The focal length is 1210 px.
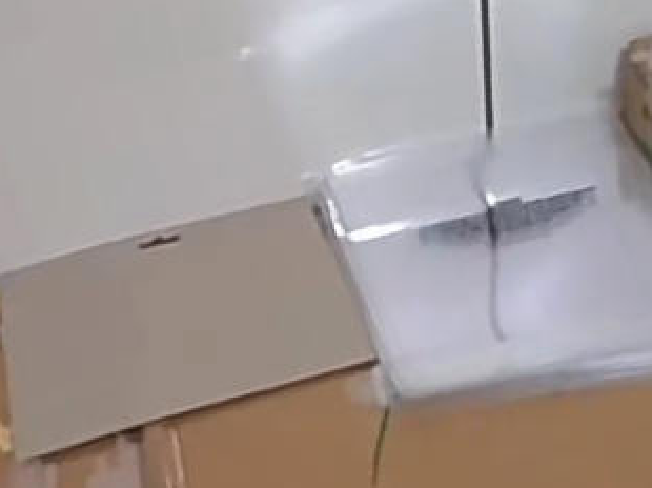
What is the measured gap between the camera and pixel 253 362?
0.688 metres

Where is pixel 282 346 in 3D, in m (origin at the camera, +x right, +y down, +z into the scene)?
(-0.024, 0.058, 0.693)

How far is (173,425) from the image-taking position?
2.134 ft

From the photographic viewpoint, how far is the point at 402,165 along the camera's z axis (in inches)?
31.30

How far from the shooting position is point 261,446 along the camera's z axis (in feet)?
2.068

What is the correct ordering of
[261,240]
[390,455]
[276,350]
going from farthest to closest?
1. [261,240]
2. [276,350]
3. [390,455]

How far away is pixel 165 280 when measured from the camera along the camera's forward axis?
2.450ft

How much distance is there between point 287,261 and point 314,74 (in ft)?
0.392

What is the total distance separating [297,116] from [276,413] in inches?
8.27

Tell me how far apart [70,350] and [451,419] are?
0.746ft

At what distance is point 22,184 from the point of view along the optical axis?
2.454 feet

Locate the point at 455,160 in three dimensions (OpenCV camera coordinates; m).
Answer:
(0.086, -0.055, 0.803)

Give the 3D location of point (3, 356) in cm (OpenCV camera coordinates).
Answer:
(-18.4, 6.5, 71.6)

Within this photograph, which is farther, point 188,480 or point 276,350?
point 276,350

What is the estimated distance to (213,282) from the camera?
74.0cm

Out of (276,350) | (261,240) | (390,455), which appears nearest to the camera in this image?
(390,455)

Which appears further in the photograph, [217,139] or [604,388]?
[217,139]

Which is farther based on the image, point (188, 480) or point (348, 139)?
point (348, 139)

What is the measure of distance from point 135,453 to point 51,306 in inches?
5.65

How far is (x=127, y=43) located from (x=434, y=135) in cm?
20.3

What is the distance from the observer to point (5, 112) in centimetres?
72.5

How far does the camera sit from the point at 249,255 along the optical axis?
0.755 meters

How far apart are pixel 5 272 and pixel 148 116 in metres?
0.133
